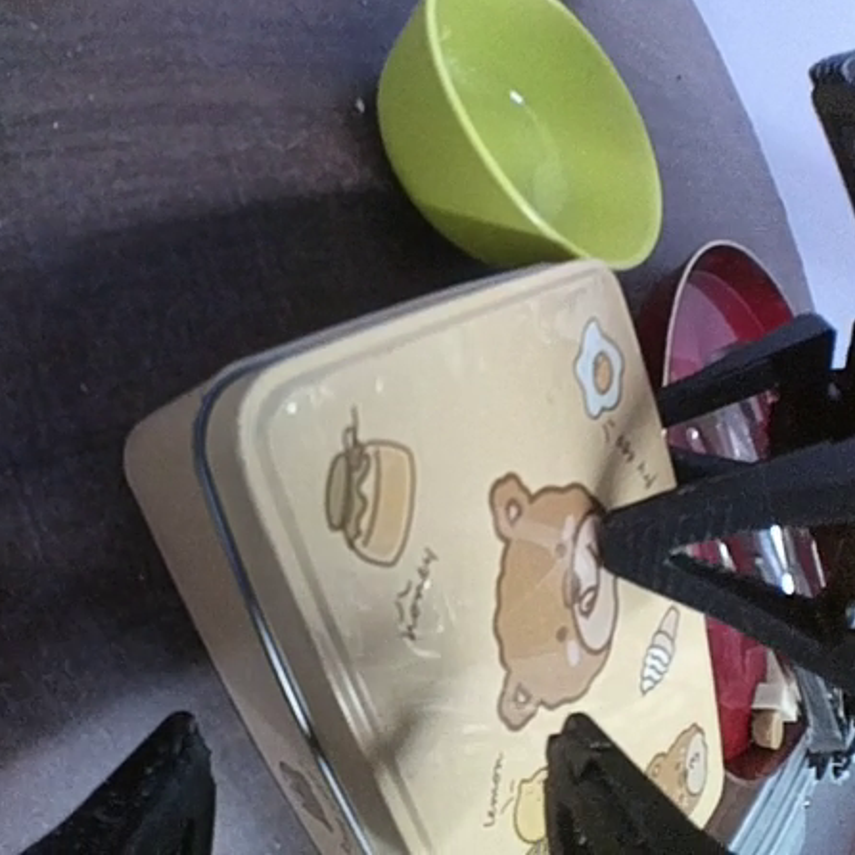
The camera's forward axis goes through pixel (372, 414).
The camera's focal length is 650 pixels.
Identify the lid and give its position relative to the camera as x, y, z in centimetres, using the axes x right, y down, z forward.
(0.7, 0.9, 11.0)
